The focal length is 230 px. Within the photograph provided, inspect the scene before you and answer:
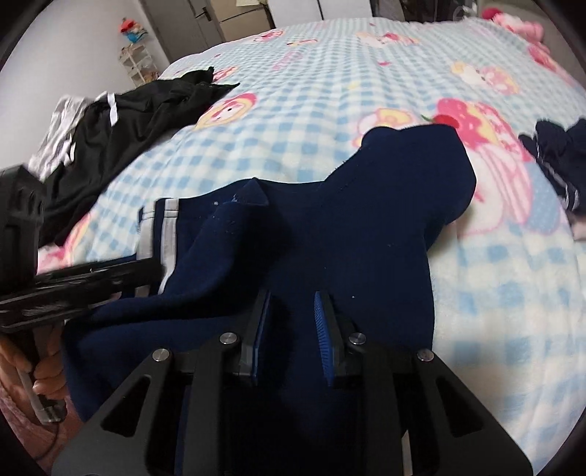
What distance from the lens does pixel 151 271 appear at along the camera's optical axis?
0.138m

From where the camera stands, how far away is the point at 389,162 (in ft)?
0.367

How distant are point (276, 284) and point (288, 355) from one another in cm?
3.8

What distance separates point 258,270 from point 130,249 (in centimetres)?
14.4

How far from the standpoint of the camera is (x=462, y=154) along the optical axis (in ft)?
0.314

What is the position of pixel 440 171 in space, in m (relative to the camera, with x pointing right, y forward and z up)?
(0.079, 0.097, 0.035)

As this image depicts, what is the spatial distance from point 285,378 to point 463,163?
14.7 cm

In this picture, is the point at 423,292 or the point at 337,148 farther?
the point at 337,148

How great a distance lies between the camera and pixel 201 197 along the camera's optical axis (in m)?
0.170

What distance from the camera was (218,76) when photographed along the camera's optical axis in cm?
47.9

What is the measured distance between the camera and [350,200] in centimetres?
12.2

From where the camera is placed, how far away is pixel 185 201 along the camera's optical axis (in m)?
0.169

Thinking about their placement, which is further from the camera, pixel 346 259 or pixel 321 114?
pixel 321 114

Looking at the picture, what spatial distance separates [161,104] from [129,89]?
234.5 cm

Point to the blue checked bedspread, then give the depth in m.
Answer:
(330,84), 0.261 m

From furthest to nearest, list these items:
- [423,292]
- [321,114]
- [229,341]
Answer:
[321,114]
[423,292]
[229,341]

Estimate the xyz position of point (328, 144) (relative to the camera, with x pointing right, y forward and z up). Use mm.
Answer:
(32, 184, 83)

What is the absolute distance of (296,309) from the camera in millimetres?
110
